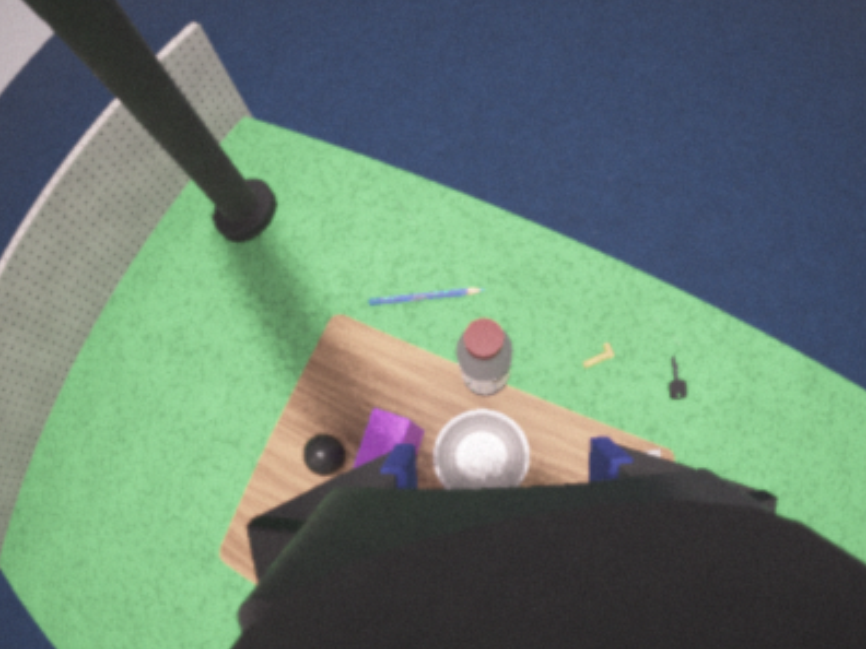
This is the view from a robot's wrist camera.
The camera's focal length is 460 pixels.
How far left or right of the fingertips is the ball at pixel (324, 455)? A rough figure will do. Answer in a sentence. The side offset from the fingertips to the ball at pixel (324, 455) works out to 146 mm left.
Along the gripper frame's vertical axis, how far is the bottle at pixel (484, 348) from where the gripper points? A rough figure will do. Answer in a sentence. Measured in the wrist cam image, the bottle at pixel (484, 348)'s vertical distance from the end effector's aim line is 20 mm up.
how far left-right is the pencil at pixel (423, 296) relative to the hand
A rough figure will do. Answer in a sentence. For the fingers to line up with the pencil at pixel (423, 296), the hand should shift 62 mm left.
